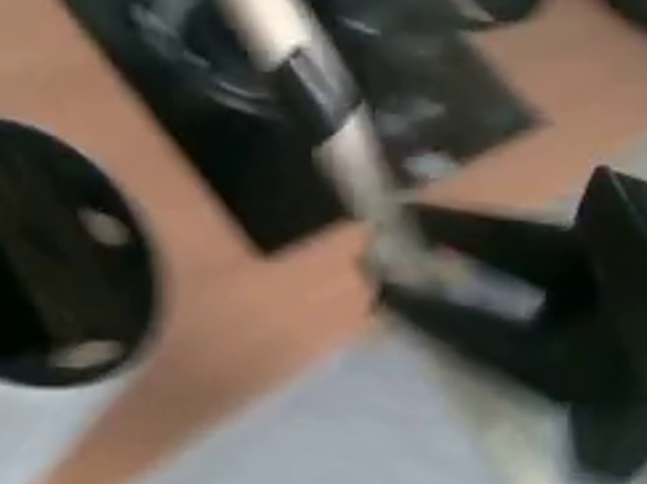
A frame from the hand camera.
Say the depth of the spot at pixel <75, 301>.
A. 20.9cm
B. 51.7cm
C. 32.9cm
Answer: C
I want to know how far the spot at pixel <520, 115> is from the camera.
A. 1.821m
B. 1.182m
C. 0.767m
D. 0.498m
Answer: B
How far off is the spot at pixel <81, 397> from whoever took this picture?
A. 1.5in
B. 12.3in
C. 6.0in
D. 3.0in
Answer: B
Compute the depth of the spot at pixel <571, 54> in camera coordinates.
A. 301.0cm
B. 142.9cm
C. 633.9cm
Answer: B
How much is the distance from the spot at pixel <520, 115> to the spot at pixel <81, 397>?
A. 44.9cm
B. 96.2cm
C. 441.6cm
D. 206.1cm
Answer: B
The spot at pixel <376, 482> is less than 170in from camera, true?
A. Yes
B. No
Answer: A
